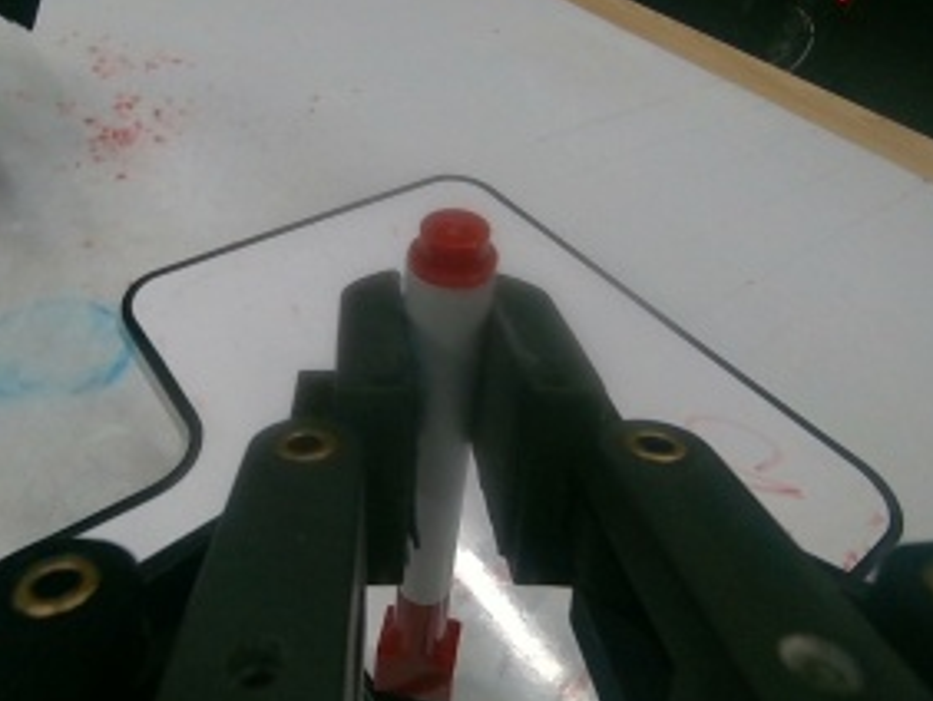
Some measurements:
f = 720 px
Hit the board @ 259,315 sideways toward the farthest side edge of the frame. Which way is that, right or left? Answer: right
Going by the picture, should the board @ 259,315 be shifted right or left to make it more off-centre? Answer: left
